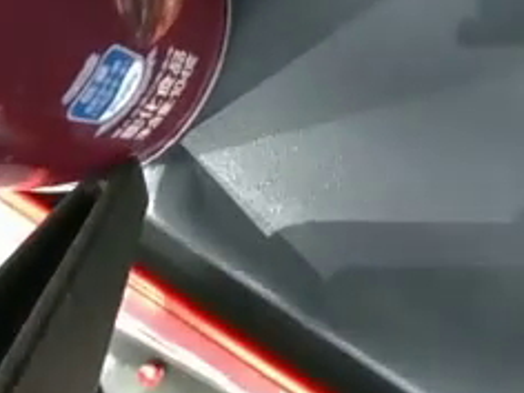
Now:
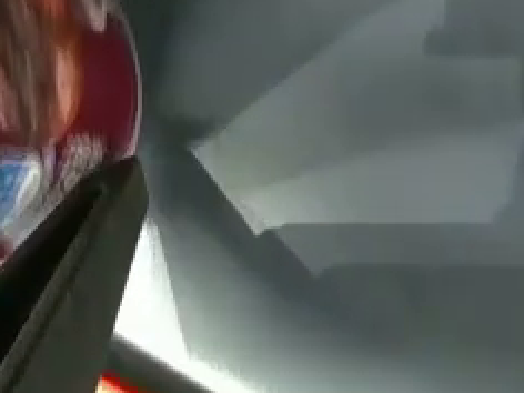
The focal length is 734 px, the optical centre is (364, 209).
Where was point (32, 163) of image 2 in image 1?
[137, 54]
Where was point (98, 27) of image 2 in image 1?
out of view
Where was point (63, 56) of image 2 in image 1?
out of view
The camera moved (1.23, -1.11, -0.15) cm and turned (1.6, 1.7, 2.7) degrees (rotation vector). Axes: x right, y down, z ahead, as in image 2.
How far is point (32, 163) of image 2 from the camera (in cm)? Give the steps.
Same point in image 1: (137, 54)
Lens distortion: small
Without the rotation = (137, 54) rotated by (-1.6, -1.7, -2.7) degrees = (108, 85)
Shift in y = 85 - 163 = -78 px
Pixels from centre = 85 - 209 = -124 px
Depth = (focal length · move down - pixels from centre · move ahead) / shift = (734 · (-1.11) - (-124) · (-0.15)) / (-78) = (-814.74 - 18.6) / (-78) = -833.34 / (-78) = 10.7 cm
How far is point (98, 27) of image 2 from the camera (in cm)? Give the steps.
Same point in image 1: out of view, so can't triangulate
Depth by eye ≈ 12.8 cm
